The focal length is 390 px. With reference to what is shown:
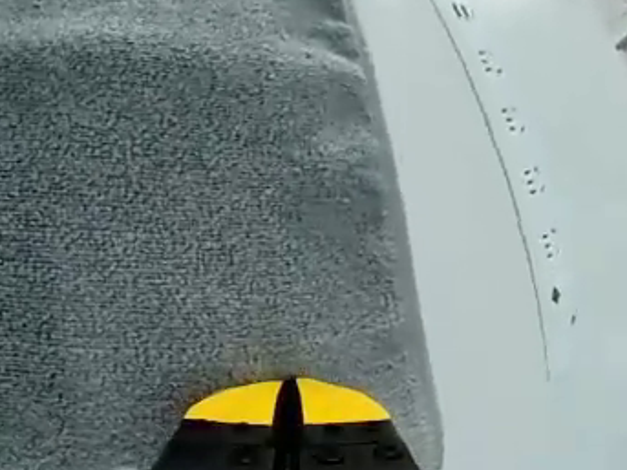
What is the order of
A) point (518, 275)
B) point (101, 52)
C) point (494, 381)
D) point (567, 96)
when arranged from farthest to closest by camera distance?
1. point (567, 96)
2. point (518, 275)
3. point (494, 381)
4. point (101, 52)

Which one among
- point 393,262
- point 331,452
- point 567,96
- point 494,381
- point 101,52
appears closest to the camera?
point 331,452

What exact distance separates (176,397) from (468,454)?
14.0 centimetres

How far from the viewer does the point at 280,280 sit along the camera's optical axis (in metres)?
0.12

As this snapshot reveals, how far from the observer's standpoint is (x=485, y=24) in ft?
0.76

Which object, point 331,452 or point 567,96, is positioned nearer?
point 331,452

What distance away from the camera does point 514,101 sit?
0.22 meters

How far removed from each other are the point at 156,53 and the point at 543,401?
26.5cm

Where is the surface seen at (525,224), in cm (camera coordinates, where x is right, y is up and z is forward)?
(12.3, 0.4, 19.9)

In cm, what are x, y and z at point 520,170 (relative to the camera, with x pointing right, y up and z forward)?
(12.5, 3.6, 20.7)

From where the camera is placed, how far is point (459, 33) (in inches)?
8.25

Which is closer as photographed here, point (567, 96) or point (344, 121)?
point (344, 121)

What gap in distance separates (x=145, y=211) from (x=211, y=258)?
2.4 centimetres

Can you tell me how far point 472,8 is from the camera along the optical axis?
9.00 inches

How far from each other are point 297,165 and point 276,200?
15 millimetres

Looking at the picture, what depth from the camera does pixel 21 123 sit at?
0.09 metres

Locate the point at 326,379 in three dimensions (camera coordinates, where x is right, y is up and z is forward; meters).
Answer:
(0.005, -0.047, 0.121)

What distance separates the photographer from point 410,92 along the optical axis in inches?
6.84

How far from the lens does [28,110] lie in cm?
9.3

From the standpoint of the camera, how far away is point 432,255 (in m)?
0.16

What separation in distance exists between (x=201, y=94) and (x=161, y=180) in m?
0.03

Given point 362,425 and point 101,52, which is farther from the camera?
point 101,52

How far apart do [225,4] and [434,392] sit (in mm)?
181
